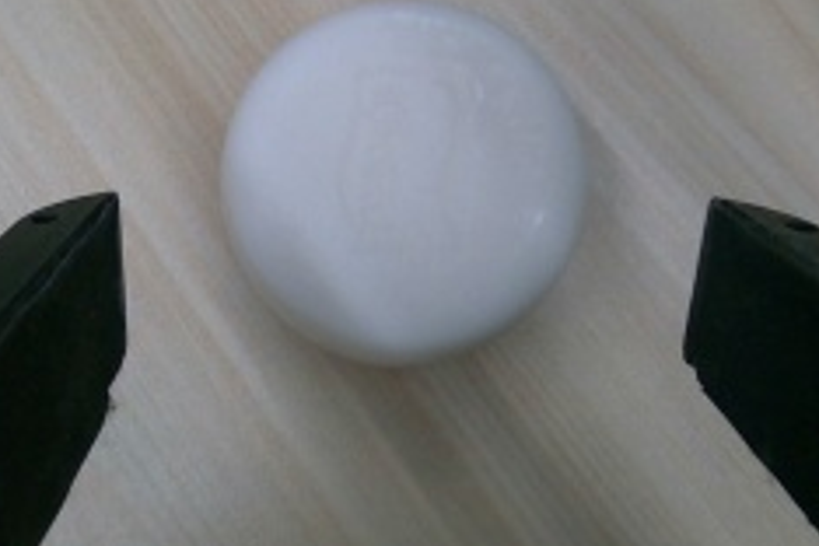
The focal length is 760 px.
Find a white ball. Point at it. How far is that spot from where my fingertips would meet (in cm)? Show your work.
Where the fingertips would meet: at (391, 222), depth ≈ 11.2 cm
White ball: at (400, 176), depth ≈ 12.9 cm
Forward = object depth − fingertip depth = 12.9 − 11.2 = 1.7 cm
Right of the fingertips ≈ 0.3 cm
Down from the fingertips ≈ -0.7 cm
Straight-line distance = √(forward² + right² + down²) = √(1.7² + 0.3² + (-0.7)²) = 1.9 cm
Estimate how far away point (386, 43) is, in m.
0.134
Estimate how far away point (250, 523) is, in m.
0.158
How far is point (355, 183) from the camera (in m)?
0.129
